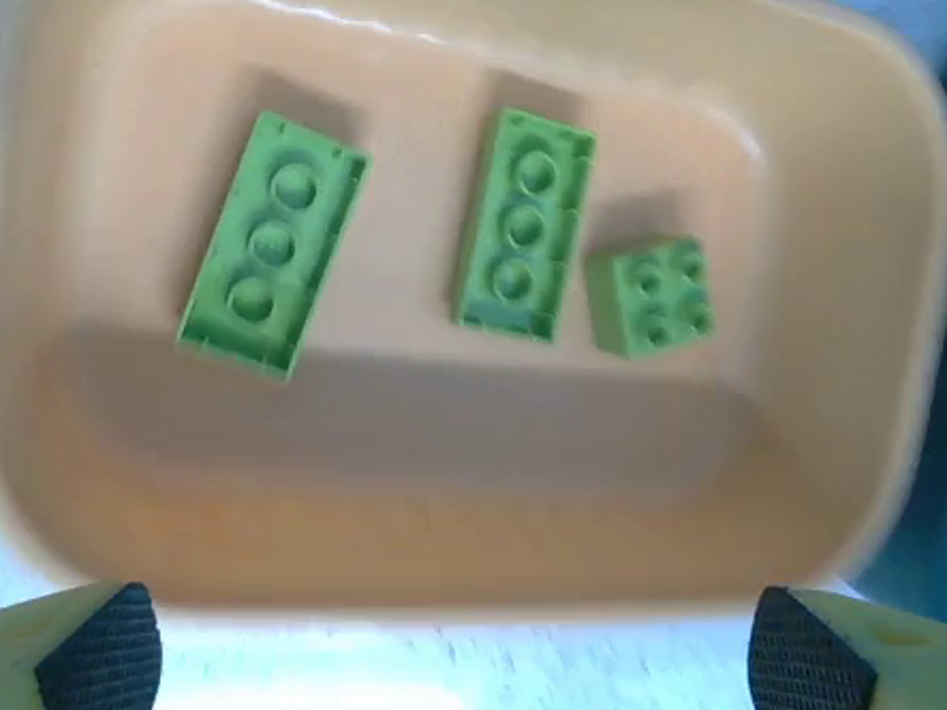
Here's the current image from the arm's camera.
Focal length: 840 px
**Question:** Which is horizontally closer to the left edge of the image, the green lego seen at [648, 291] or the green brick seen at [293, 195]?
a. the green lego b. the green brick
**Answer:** b

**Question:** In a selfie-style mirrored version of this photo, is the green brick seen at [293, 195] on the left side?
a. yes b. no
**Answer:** b

